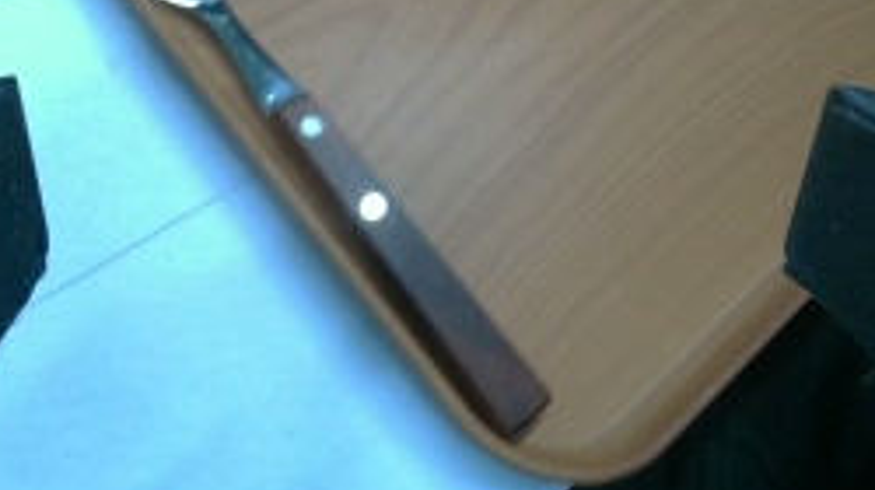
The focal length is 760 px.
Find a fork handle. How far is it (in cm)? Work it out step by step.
Location: (495, 379)
Endpoints: (278, 109), (531, 426)
Span in the image = √((531 - 278)² + (426 - 109)²) = 406 px
Physical span ≈ 10.1 cm
Depth = focal length × physical span / span in the image = 760 × 10.1 / 406 = 18.9 cm
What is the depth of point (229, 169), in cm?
20.0
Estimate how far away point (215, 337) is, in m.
0.178
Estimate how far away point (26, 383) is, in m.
0.166
